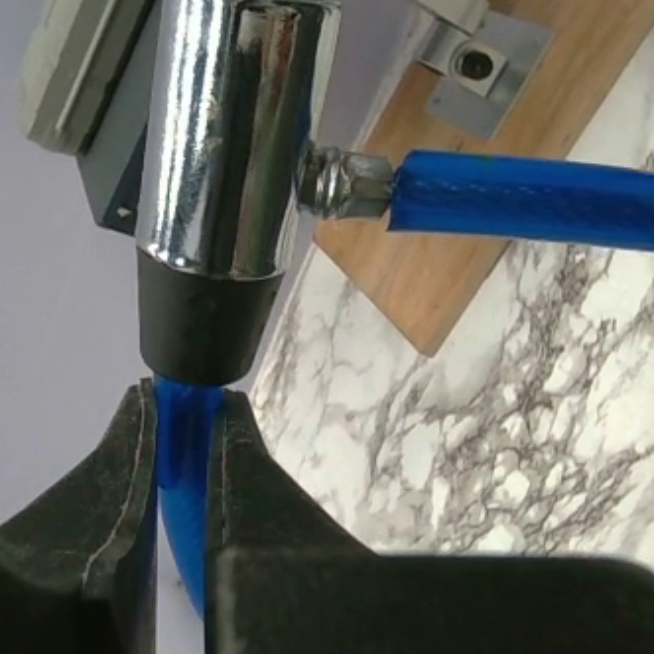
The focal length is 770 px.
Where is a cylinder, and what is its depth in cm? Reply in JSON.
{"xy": [243, 71], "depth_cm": 9.9}
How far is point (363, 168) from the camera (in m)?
0.112
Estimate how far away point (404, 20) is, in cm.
78.7
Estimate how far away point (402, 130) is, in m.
0.735
